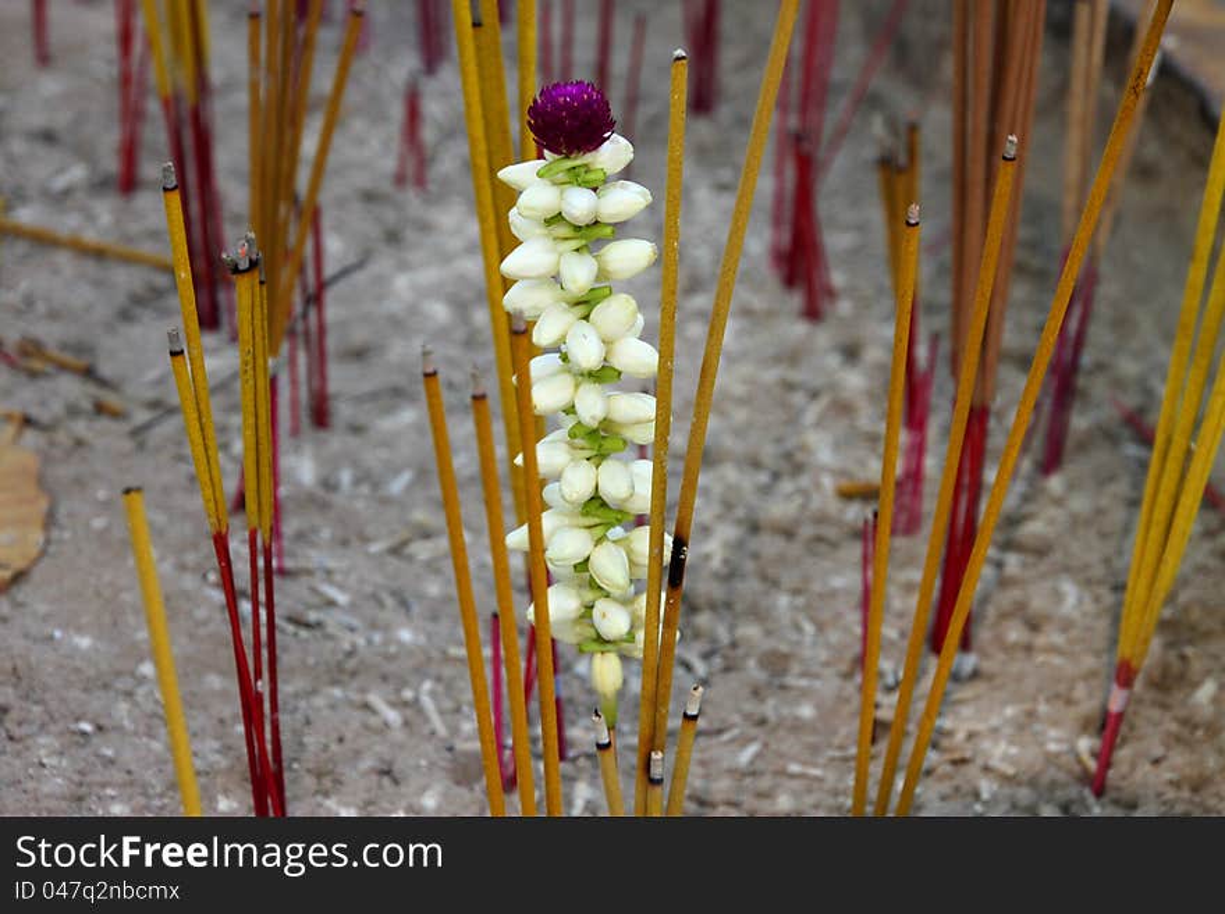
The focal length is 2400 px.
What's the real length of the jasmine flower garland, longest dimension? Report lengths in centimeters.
16.8
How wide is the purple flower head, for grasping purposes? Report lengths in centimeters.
2.2
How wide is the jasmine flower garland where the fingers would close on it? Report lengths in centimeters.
3.5
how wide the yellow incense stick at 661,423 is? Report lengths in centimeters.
0.3
